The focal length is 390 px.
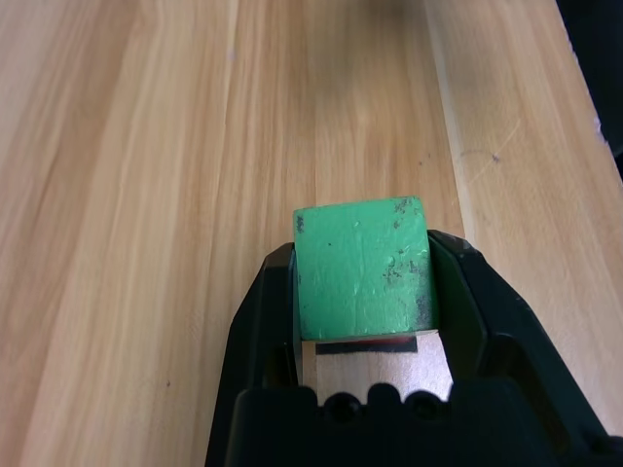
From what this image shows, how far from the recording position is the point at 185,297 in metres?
0.203

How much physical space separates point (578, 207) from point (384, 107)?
124mm

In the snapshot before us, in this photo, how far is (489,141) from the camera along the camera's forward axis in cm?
22.8

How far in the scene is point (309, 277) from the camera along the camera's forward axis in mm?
121

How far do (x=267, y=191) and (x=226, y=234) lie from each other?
0.035 m

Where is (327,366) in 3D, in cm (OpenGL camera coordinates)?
(0.8, -6.3, -18.6)

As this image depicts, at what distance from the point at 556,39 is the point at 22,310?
1.189 feet

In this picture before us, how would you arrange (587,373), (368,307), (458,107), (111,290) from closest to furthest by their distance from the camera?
(368,307) < (587,373) < (111,290) < (458,107)

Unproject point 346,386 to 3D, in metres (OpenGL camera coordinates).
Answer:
(0.016, -0.072, -0.183)

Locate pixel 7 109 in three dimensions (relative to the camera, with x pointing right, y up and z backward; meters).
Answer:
(-0.199, 0.082, -0.249)

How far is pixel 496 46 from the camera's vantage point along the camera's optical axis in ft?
0.833

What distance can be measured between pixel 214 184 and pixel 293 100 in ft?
0.246

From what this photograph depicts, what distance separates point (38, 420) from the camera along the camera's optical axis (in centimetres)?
18.2

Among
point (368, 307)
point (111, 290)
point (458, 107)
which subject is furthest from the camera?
point (458, 107)

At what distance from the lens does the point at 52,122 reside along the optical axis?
0.245 metres

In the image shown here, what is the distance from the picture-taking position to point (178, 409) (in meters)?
0.182

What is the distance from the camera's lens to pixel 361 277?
118mm

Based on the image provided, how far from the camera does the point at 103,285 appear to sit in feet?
0.677

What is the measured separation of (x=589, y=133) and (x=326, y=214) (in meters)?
0.196

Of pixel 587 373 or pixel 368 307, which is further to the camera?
pixel 587 373

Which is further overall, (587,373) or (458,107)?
(458,107)

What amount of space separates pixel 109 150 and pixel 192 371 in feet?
0.477

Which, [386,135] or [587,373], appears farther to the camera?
[386,135]
